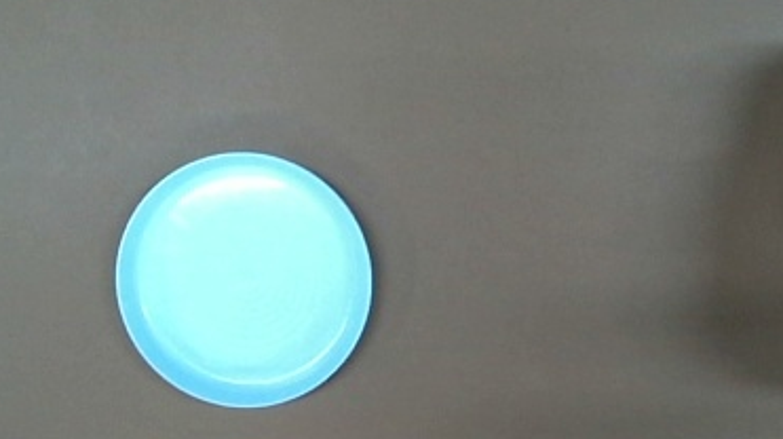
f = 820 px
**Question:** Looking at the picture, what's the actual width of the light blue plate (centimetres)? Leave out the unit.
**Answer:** 18.5

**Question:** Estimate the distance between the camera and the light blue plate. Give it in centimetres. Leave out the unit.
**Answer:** 60.7

